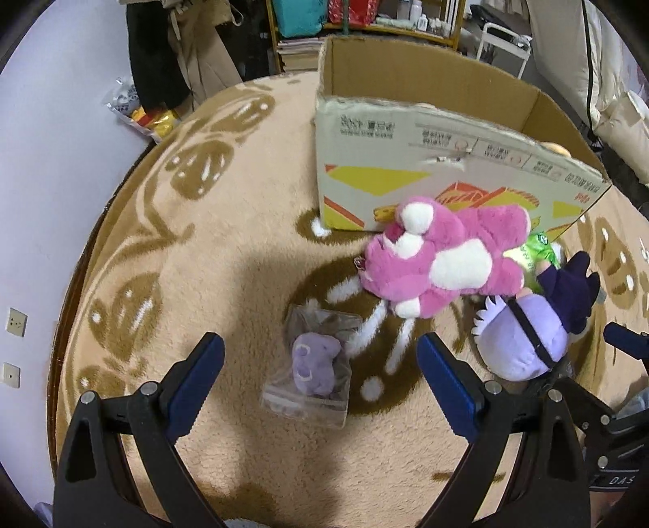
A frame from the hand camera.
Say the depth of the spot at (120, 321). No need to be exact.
About 18 cm

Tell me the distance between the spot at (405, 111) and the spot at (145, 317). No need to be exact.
About 24 cm

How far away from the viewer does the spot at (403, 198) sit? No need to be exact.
About 15 cm

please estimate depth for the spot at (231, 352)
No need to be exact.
About 16 cm

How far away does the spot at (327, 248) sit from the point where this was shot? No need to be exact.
About 19 cm

